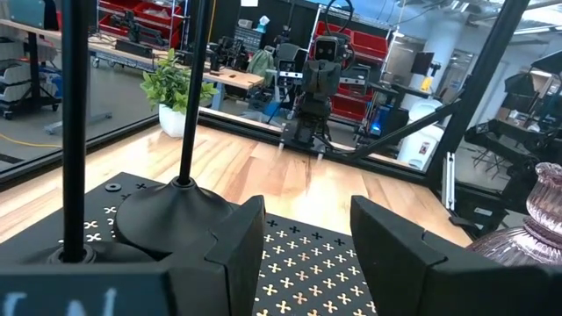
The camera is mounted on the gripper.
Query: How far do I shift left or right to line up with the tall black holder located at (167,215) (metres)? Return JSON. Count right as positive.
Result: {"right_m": -0.072}
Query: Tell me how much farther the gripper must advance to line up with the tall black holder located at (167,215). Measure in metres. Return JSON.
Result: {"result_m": 0.036}
